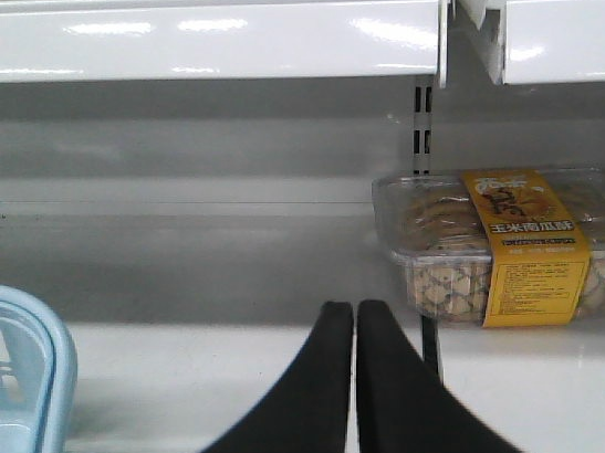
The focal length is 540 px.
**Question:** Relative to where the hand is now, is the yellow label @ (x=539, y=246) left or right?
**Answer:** right

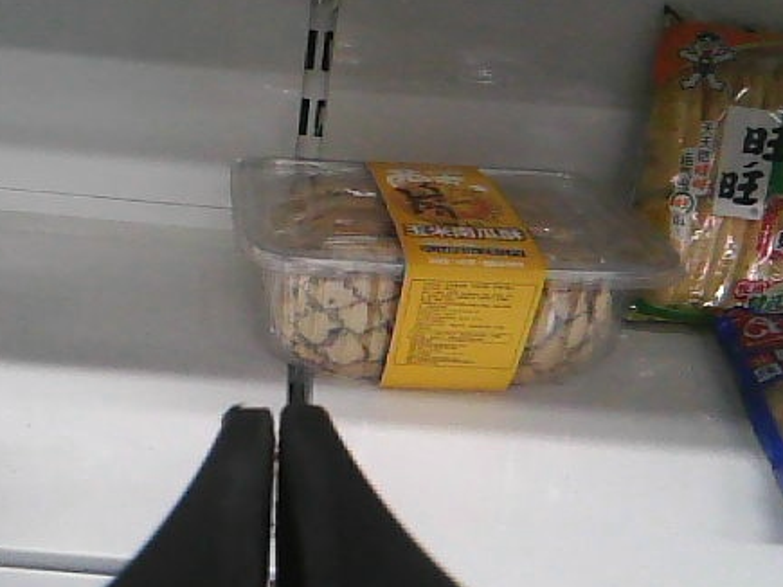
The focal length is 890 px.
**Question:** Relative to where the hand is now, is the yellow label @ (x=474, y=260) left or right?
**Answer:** right

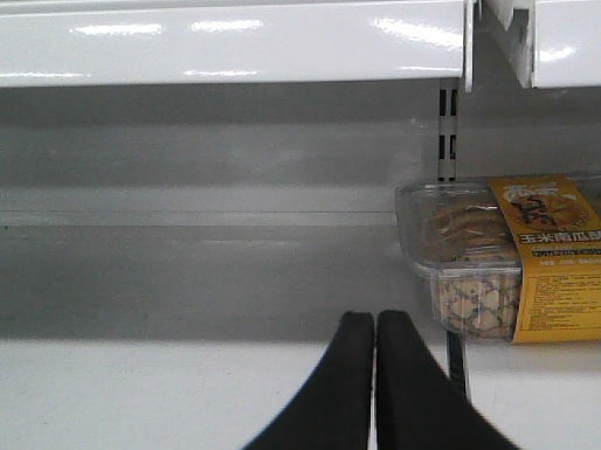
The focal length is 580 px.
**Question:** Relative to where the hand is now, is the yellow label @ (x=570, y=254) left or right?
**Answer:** right

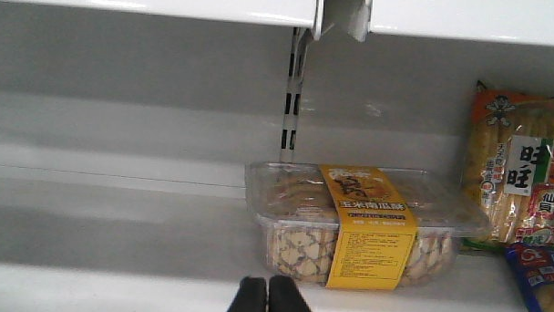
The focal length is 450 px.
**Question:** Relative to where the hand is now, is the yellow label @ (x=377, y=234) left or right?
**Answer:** right

